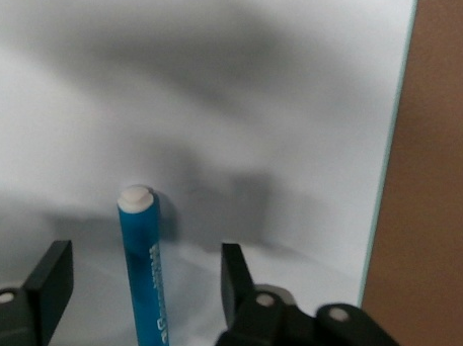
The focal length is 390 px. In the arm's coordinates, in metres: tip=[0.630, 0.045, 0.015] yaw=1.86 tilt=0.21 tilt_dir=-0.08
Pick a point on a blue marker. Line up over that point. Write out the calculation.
Blue marker: at (144, 271)
Where the gripper would land: (149, 260)
Error right in the image ≈ -0.002 m
Error up in the image ≈ -0.006 m
Image right, in the arm's axes = (cos(yaw), sin(yaw)) = (cos(1.86), sin(1.86)) = (-0.285, 0.958)
Image up, in the arm's axes = (-sin(yaw), cos(yaw)) = (-0.958, -0.285)
Move = error right × image right + error up × image up = -0.002 × (-0.285, 0.958) + (-0.006) × (-0.958, -0.285) = (0.006, 0.000) m
New position = tip + move = (0.630, 0.045) + (0.006, 0.000) = (0.636, 0.045) m
Distance to move = √(0.006² + 0.000²) = 0.006 m
Lined up to begin with (within 0.02 m)? 0.006 < 0.02, so yes
